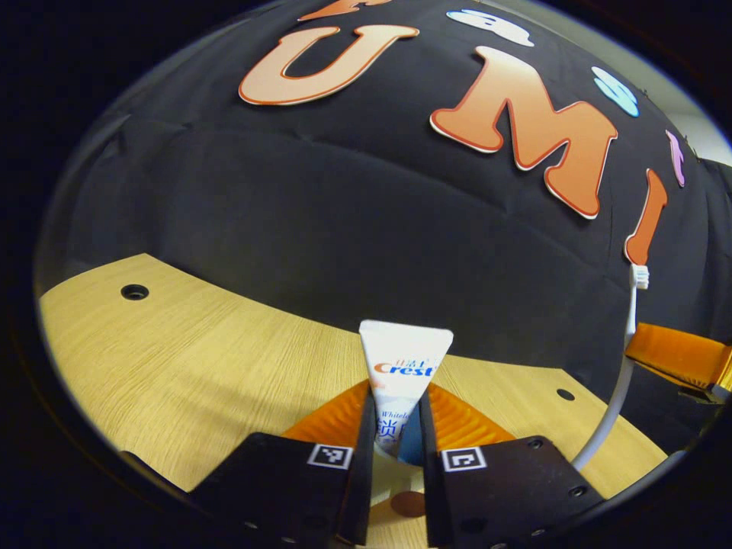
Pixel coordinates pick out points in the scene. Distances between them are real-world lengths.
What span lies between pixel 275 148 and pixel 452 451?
44.3cm

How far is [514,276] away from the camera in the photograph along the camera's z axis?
0.382 meters

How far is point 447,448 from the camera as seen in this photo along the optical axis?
6.7 cm

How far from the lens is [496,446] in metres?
0.058

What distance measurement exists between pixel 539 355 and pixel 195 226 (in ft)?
2.663

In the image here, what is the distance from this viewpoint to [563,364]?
45.8 cm

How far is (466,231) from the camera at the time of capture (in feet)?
1.183

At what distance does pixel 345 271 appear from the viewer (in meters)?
0.393

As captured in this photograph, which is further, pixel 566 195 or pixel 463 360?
pixel 463 360

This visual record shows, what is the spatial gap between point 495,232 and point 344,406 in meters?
0.372

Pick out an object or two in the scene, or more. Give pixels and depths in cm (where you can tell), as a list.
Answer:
- small brown disc (409,504)
- blue cup (411,449): 8.2 cm

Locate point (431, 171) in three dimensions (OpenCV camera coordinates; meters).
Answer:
(0.095, -0.179, 0.333)

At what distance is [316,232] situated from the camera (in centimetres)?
37.3

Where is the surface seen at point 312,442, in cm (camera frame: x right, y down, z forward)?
(-2.3, 7.0, 6.9)

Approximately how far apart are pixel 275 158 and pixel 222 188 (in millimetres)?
115

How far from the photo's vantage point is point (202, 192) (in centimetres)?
35.3

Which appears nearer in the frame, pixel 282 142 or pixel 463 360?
pixel 282 142
